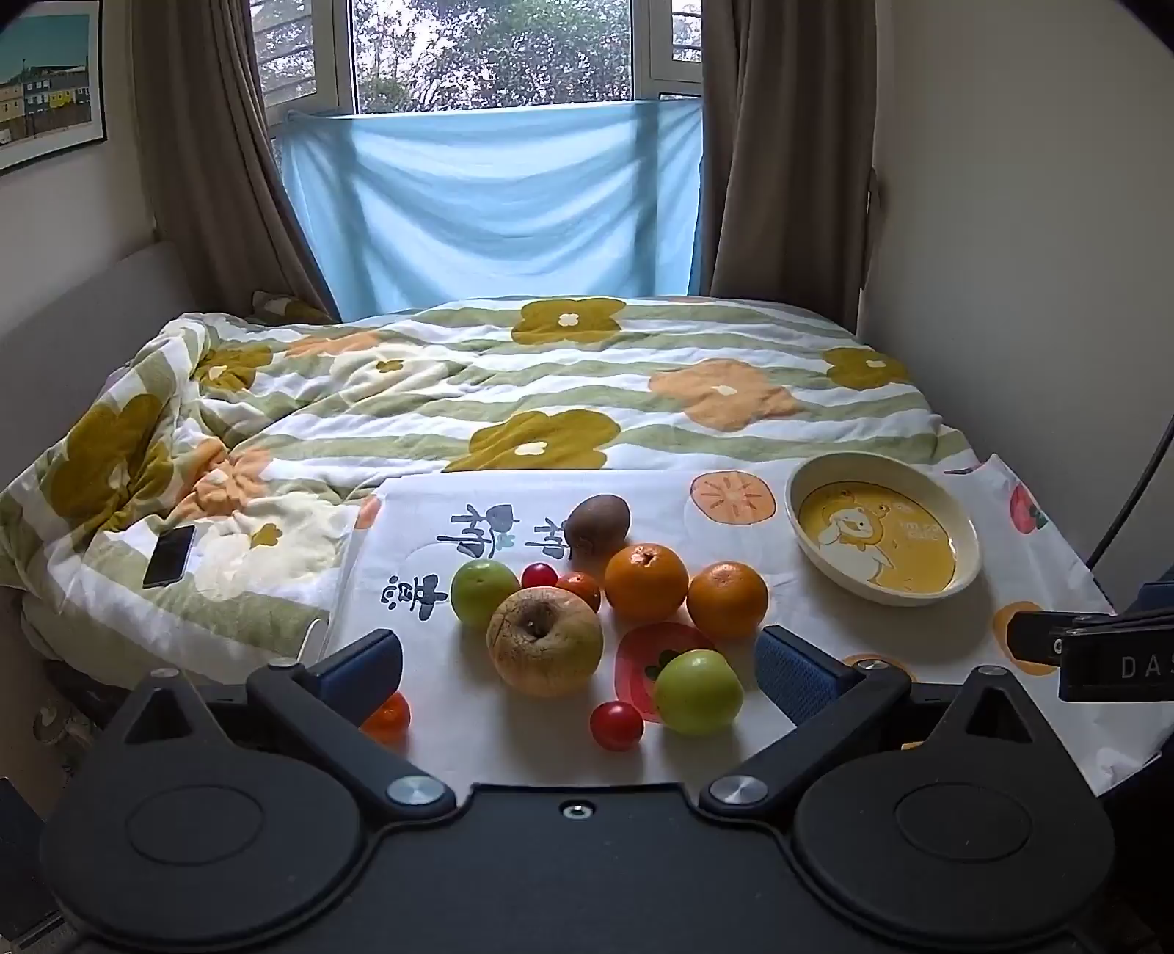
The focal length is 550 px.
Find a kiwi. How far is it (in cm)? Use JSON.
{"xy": [596, 525], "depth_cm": 43.7}
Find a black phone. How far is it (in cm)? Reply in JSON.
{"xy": [173, 544], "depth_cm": 72.2}
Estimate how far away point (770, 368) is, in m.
1.106
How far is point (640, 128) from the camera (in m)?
1.339
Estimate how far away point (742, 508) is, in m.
0.494
